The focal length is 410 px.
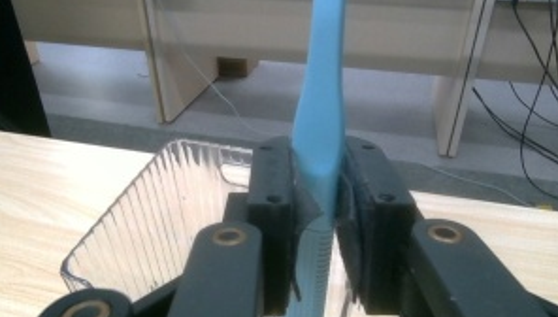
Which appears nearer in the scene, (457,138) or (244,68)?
(457,138)

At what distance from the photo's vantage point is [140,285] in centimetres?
21.2

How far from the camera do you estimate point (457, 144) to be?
5.133 feet

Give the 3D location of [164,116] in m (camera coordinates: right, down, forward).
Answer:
(-0.497, -0.186, 1.780)

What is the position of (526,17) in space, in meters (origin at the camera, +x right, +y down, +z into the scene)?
(0.756, -0.429, 1.231)

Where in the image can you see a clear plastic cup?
(159, 219)

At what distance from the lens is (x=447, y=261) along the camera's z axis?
6.4 centimetres

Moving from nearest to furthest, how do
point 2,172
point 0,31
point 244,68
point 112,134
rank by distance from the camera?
point 2,172 → point 0,31 → point 112,134 → point 244,68

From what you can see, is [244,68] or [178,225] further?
[244,68]

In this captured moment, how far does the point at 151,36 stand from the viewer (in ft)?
5.14

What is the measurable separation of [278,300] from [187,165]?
0.505 ft

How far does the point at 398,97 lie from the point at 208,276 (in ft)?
6.83

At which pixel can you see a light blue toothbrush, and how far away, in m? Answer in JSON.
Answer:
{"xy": [321, 106], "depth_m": 0.090}

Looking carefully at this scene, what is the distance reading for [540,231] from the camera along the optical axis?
0.32m

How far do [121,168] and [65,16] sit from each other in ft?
5.11

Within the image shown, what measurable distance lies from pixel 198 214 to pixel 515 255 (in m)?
0.23

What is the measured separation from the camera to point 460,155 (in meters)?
1.60

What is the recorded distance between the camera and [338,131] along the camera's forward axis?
3.58 inches

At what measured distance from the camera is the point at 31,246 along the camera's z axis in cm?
31.2
